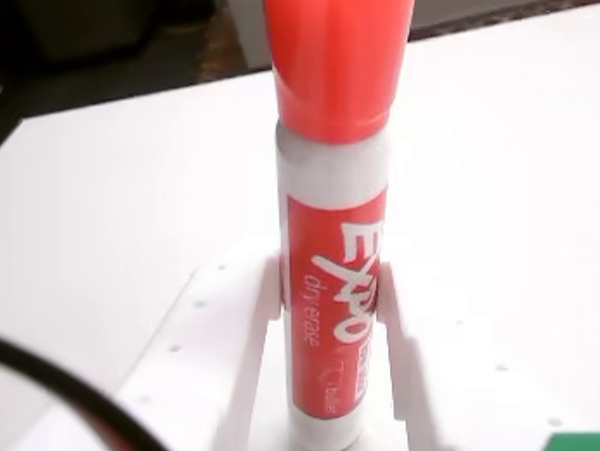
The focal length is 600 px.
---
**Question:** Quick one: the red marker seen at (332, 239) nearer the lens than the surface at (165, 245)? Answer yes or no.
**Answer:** yes

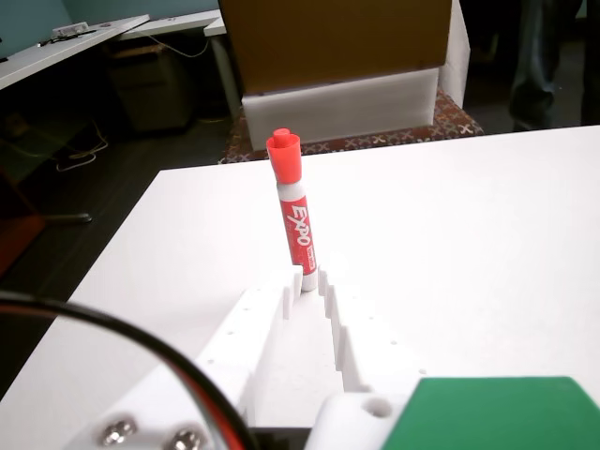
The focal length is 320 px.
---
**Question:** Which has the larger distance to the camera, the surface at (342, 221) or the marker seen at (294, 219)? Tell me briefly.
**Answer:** the surface at (342, 221)

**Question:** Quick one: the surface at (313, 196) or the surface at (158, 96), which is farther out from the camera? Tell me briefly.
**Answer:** My answer is the surface at (158, 96).

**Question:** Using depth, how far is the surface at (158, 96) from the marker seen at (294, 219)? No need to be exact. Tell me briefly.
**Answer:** roughly 242 cm

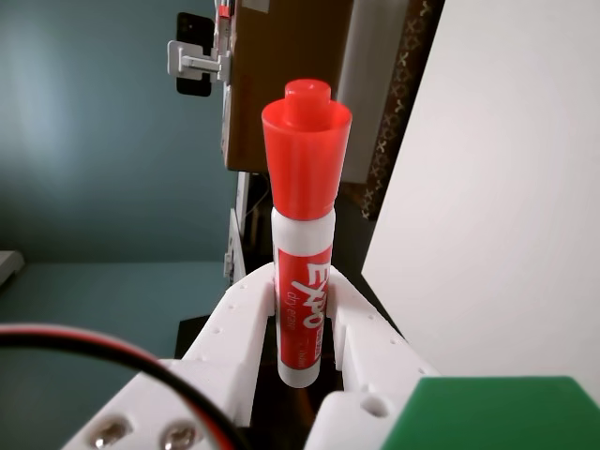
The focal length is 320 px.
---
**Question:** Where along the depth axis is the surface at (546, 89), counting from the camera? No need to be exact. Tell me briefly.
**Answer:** Around 24 cm.

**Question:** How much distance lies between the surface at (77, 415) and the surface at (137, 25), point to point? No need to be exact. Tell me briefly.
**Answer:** ~259 cm

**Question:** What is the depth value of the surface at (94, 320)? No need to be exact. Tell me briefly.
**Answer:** Approximately 250 cm.

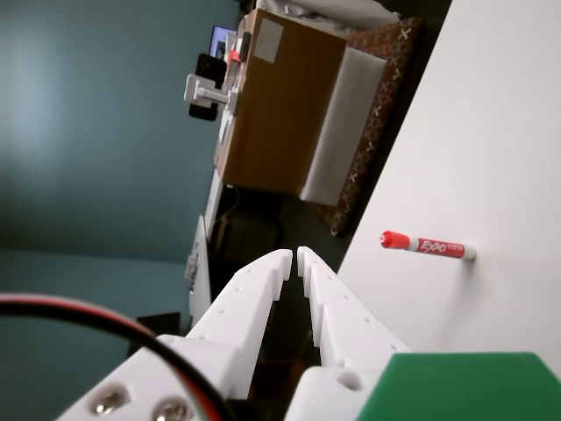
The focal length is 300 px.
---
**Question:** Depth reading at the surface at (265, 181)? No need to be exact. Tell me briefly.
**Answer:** Looks like 80 cm.

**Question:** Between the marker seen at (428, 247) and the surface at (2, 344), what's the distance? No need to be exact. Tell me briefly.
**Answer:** It comes to 294 cm.

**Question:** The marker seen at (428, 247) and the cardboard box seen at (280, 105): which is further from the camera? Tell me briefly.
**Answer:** It's the cardboard box.

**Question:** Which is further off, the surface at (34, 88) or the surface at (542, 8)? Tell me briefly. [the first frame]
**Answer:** the surface at (34, 88)

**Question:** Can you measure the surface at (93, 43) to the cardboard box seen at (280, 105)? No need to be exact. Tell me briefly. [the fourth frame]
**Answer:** About 228 cm apart.

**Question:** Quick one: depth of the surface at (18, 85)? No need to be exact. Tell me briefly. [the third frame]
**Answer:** Looks like 218 cm.

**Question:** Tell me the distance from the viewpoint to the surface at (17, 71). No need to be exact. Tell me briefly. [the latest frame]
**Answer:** 216 cm, roughly.

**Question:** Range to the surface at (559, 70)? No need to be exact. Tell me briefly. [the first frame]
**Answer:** Around 23 cm.

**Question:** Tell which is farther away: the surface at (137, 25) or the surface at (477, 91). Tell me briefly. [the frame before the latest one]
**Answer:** The surface at (137, 25) lies farther out.

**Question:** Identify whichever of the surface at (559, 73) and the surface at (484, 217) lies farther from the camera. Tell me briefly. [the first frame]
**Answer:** The surface at (559, 73) sits farther back.

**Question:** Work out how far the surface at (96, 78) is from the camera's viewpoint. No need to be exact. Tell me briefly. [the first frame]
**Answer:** Somewhere near 225 cm.

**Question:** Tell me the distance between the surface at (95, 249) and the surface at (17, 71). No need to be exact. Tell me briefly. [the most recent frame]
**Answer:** It's about 157 cm.

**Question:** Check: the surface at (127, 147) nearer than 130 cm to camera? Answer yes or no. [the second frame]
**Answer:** no

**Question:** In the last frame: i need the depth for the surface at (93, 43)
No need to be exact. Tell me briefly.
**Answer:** 224 cm, roughly.

